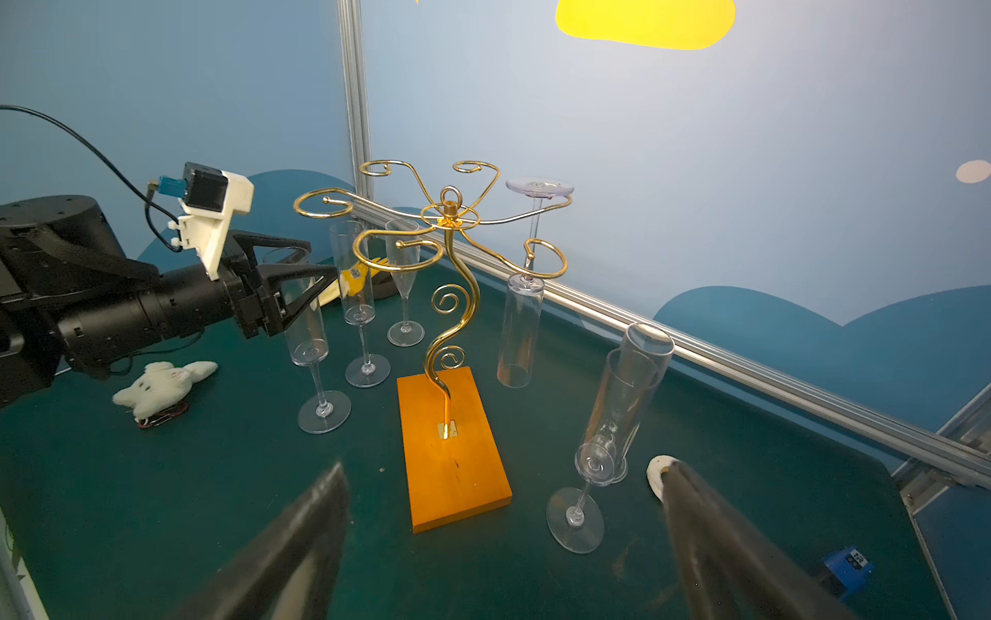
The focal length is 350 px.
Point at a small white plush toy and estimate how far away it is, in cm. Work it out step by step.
Position in the image: (160, 388)
Edges: (148, 363), (180, 400)
Apparent span = √((180 − 148)² + (400 − 363)²) = 49 px
True span ≈ 7.2 cm
Distance from the camera = focal length × true span / apparent span = 350 × 7.2 / 49 = 51.4 cm
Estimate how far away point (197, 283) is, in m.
0.329
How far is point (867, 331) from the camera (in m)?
0.508
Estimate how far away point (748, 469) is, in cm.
50.5
